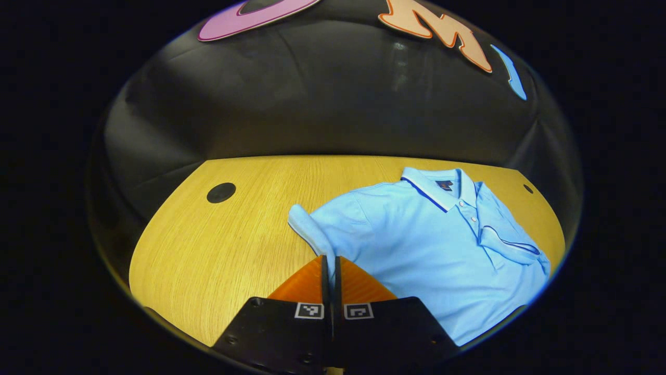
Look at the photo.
Question: Tell me which of the wooden desk at 234,245 and the spot at pixel 287,169 sits nearer to the lens.
Answer: The wooden desk at 234,245.

Question: depth from camera for the spot at pixel 374,233
In cm, please. Round it.
Answer: 19 centimetres.

Question: At what distance from the camera does the spot at pixel 367,282 appear (cm)? Round it.
Answer: 10 centimetres.

Question: closer one? the spot at pixel 373,271 / the spot at pixel 435,87
Answer: The spot at pixel 373,271.

